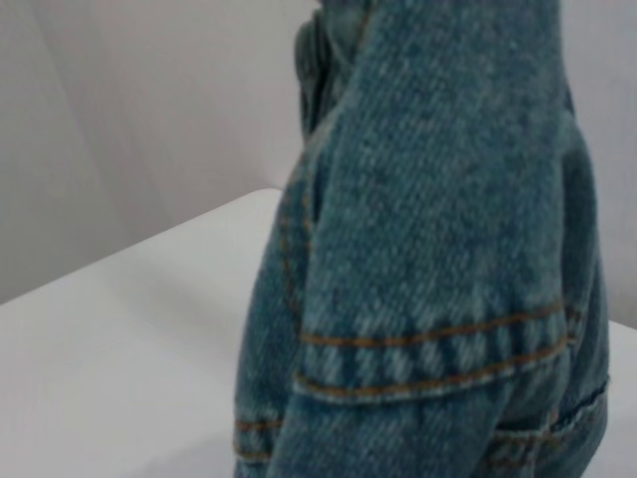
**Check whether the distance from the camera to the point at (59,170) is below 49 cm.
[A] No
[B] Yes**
[A] No

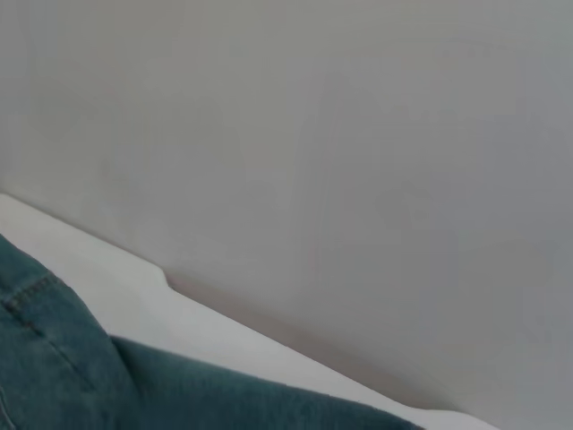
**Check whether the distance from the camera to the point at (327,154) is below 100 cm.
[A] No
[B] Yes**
[B] Yes

